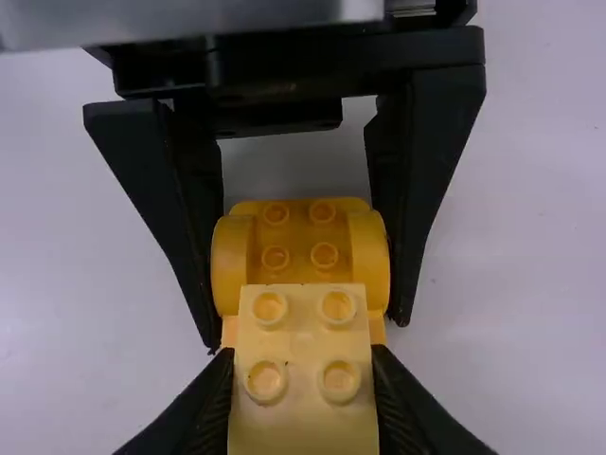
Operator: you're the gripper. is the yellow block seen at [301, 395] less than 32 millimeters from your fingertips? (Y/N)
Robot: Y
